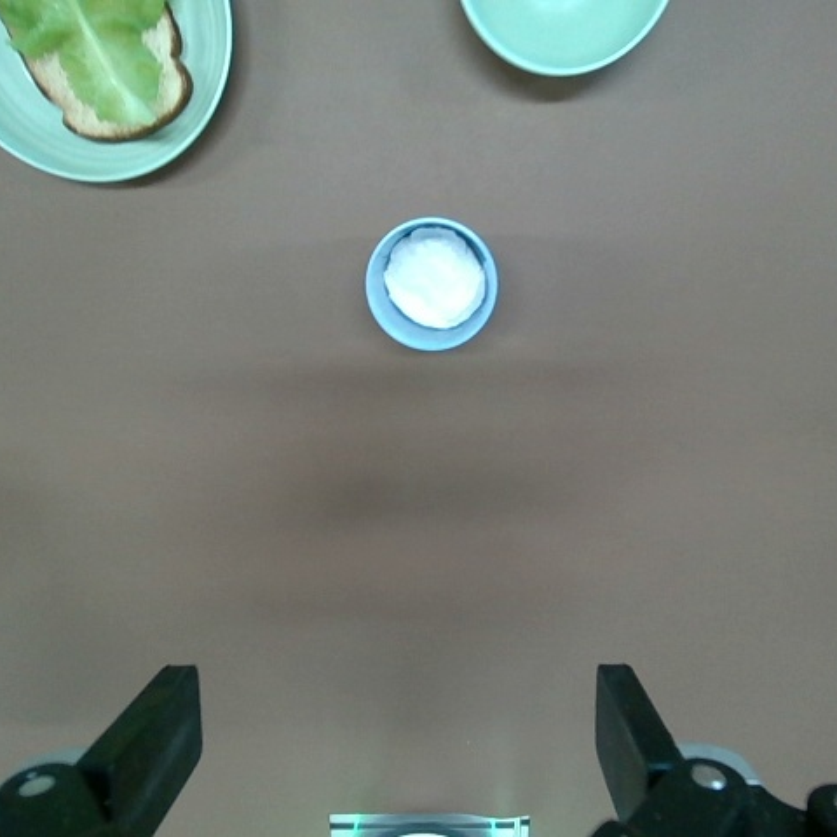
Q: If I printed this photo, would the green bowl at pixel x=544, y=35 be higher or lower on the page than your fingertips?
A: higher
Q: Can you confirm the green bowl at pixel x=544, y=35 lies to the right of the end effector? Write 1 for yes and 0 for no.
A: 1
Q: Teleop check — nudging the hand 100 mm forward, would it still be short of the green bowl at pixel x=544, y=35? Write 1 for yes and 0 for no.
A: 1
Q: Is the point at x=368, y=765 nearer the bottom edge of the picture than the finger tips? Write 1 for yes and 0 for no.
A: 1
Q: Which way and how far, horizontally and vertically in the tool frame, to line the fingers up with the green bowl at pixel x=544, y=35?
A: right 77 mm, up 294 mm
